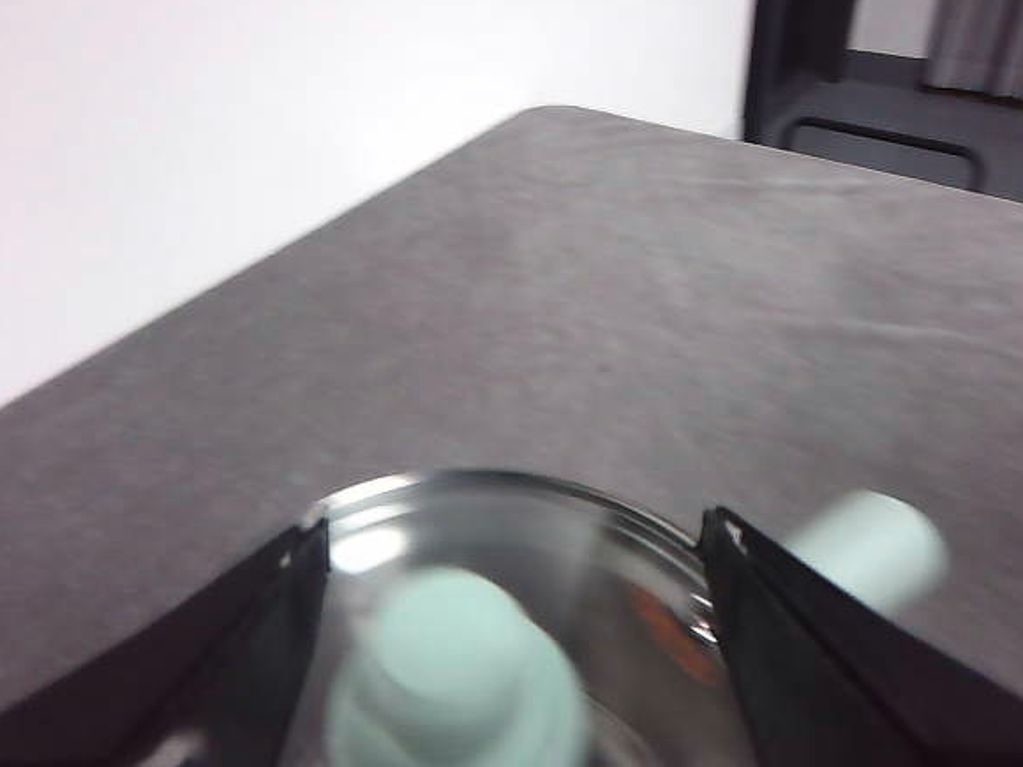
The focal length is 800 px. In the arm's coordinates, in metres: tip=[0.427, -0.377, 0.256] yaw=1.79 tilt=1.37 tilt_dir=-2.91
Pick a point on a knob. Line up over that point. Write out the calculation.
Knob: pixel (452, 672)
Spot straight below the gripper: (547, 734)
Error right in the picture ≈ -0.016 m
Error up in the picture ≈ 0.002 m
Picture right, in the arm's axes = (cos(yaw), sin(yaw)) = (cos(1.79), sin(1.79)) = (-0.217, 0.976)
Picture up, in the arm's axes = (-sin(yaw), cos(yaw)) = (-0.976, -0.217)
Move = error right × picture right + error up × picture up = -0.016 × (-0.217, 0.976) + 0.002 × (-0.976, -0.217) = (0.002, -0.016) m
New position = tip + move = (0.427, -0.377) + (0.002, -0.016) = (0.429, -0.393) m
Distance to move = √(0.002² + (-0.016)²) = 0.016 m
Lined up before moving (within 0.02 m)? 0.016 < 0.02, so yes
